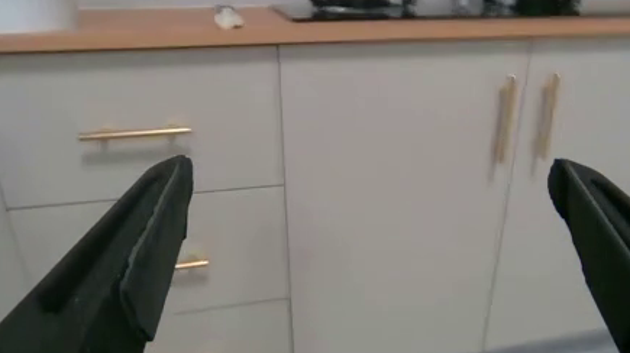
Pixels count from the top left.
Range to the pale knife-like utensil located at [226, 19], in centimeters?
73.5
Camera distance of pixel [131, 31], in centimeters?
67.6
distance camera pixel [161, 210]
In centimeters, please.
9.7
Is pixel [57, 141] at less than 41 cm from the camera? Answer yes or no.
No.
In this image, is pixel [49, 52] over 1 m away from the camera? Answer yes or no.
No.
